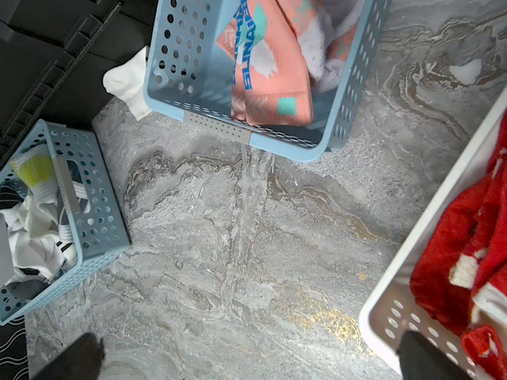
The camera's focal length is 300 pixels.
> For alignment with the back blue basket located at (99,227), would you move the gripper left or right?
Left, that's it.
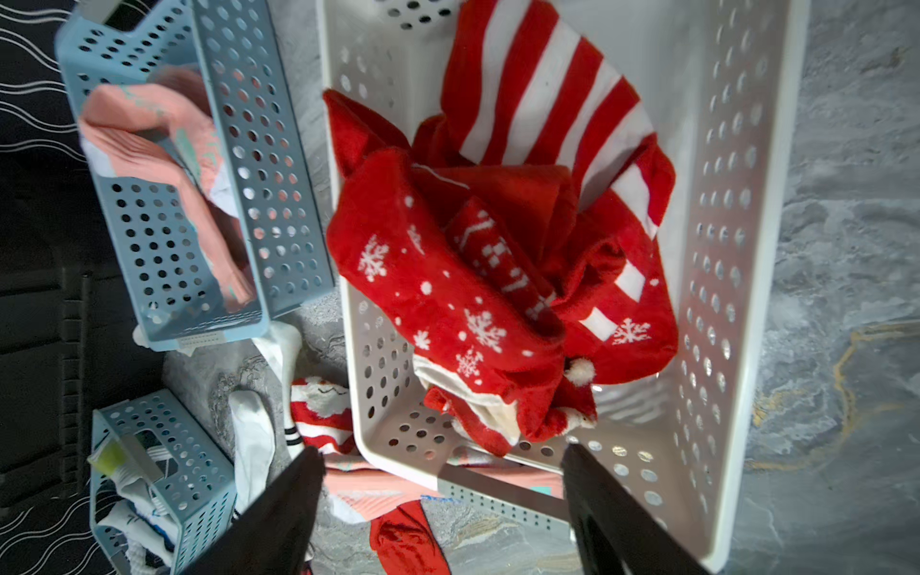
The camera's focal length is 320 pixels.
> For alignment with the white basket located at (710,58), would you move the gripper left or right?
Right, that's it.
